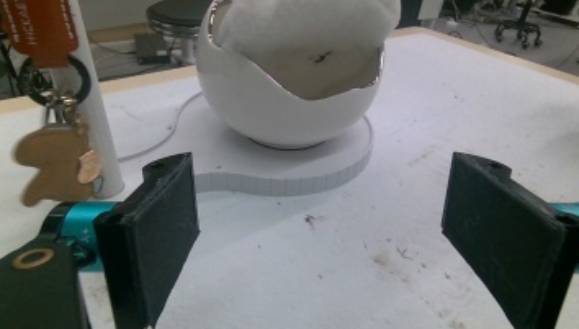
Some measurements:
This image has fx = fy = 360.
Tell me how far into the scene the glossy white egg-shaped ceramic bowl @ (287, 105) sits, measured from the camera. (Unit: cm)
22.3cm.
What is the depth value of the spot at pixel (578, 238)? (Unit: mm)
67mm.
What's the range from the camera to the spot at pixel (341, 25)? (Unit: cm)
21.9cm.
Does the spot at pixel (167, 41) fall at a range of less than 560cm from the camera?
Yes.
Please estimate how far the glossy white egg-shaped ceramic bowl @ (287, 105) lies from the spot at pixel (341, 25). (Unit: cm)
5.9cm.
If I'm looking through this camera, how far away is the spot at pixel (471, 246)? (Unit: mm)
92mm.
